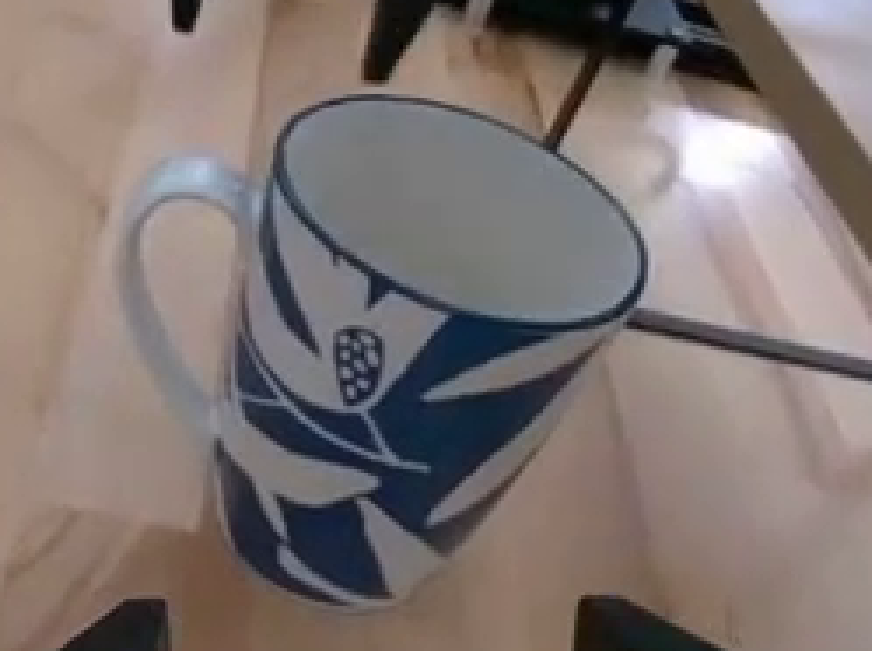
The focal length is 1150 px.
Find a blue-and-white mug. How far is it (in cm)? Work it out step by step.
Pixel: (439, 246)
Opposite edges: (217, 487), (481, 117)
Span in pixels = √((481 − 217)² + (487 − 117)²) = 455 px
Real span ≈ 11.4 cm
Depth = focal length × real span ÷ span in pixels = 1150 × 11.4 ÷ 455 = 28.8 cm
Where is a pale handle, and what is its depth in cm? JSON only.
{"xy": [204, 180], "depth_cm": 25.0}
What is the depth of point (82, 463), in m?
0.316
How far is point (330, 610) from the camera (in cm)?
30.2
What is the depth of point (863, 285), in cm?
51.2
